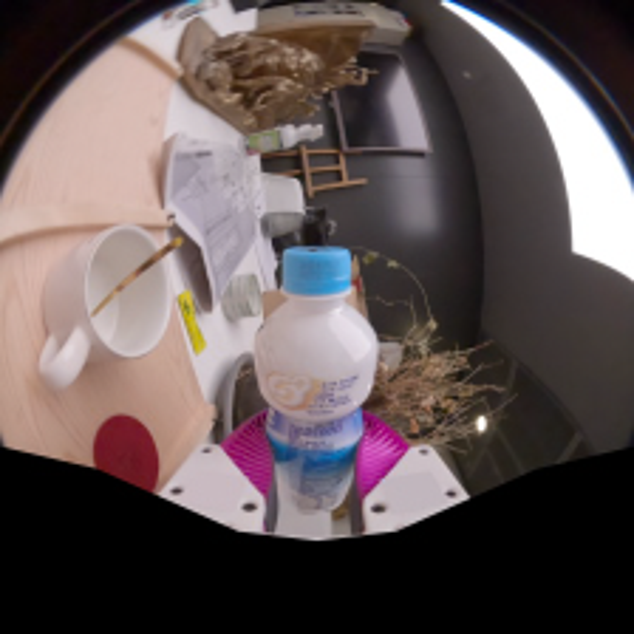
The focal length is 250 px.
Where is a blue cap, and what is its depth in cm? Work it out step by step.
Position in the image: (304, 270)
Endpoints: (317, 247), (317, 292)
Apparent size = 292 - 247 = 45 px
Real size ~ 1.5 cm
Distance from the camera = focal length * real size / apparent size = 250 * 1.5 / 45 = 8.3 cm
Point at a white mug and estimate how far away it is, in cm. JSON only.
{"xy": [134, 321], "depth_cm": 15.0}
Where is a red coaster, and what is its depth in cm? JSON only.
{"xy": [131, 448], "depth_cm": 15.1}
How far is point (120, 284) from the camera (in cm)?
12.8
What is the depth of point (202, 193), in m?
0.34
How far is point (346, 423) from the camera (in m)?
0.10
